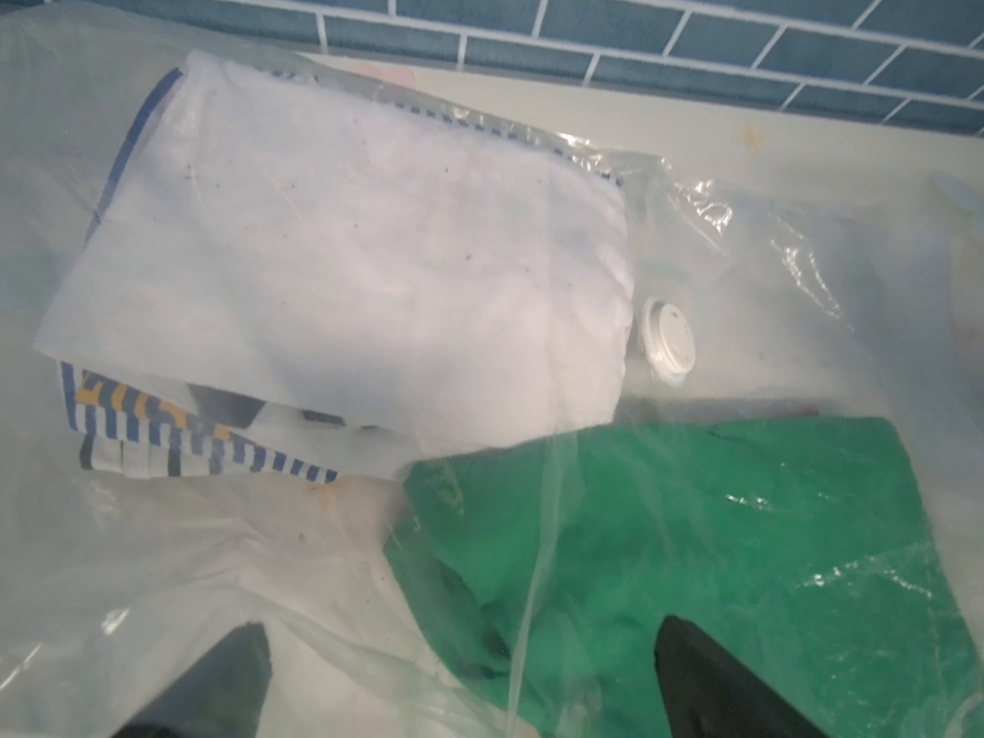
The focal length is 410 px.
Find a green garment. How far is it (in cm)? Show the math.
Location: (754, 529)
Edge pixels: (396, 577), (944, 577)
Size in the image = 944 - 396 = 548 px
Actual size ≈ 31.1 cm
Distance from the camera = focal length * actual size / size in the image = 410 * 31.1 / 548 = 23.3 cm
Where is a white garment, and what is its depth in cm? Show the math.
Location: (365, 262)
Edge pixels: (112, 201), (625, 342)
Size in the image = sqrt((625 - 112)^2 + (342 - 201)^2) = 532 px
Actual size ≈ 25.0 cm
Distance from the camera = focal length * actual size / size in the image = 410 * 25.0 / 532 = 19.3 cm
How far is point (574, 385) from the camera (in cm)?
20.3
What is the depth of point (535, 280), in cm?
20.1
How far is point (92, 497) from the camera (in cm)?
21.7
